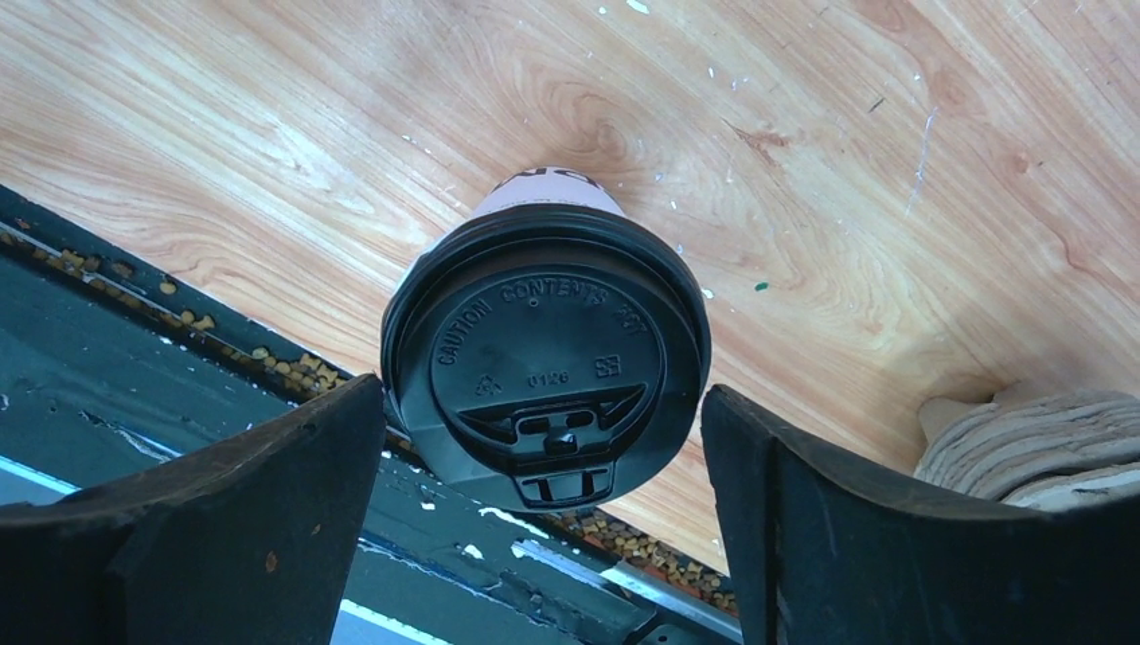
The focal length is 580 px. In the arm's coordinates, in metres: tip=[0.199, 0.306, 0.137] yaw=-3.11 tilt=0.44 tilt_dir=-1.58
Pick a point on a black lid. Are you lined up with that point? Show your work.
Black lid: pixel (543, 343)
Going straight down, the gripper lands at: (541, 389)
Offset right in the picture ≈ 0.000 m
Offset up in the picture ≈ 0.014 m
Picture right, in the arm's axes = (cos(yaw), sin(yaw)) = (cos(-3.11), sin(-3.11)) = (-1.000, -0.032)
Picture up, in the arm's axes = (-sin(yaw), cos(yaw)) = (0.032, -1.000)
Move = offset right × picture right + offset up × picture up = 0.000 × (-1.000, -0.032) + 0.014 × (0.032, -1.000) = (0.000, -0.014) m
New position = tip + move = (0.199, 0.306) + (0.000, -0.014) = (0.199, 0.292) m
Distance to move = √(0.000² + (-0.014)²) = 0.014 m
Lined up (within 0.02 m)? 0.014 < 0.02, so yes
